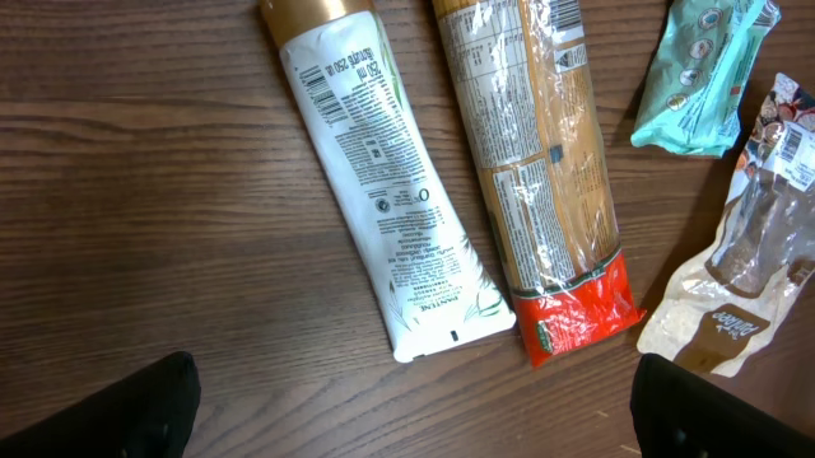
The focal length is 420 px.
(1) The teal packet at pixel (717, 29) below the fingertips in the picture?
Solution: no
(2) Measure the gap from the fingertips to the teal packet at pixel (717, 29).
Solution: 30.3 cm
